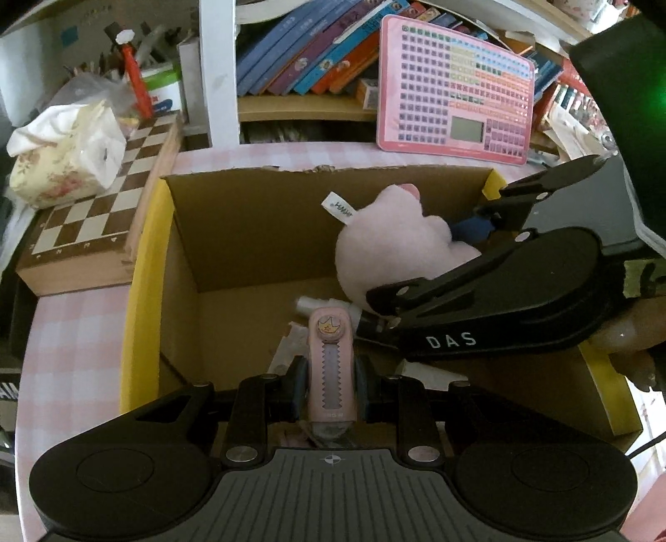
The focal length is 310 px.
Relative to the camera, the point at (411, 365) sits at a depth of 0.204 metres.
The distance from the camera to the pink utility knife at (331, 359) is 0.134 metres.
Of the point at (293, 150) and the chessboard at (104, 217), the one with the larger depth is the point at (293, 150).
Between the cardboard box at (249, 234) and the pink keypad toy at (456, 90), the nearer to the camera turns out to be the cardboard box.
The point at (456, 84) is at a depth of 0.381 metres.
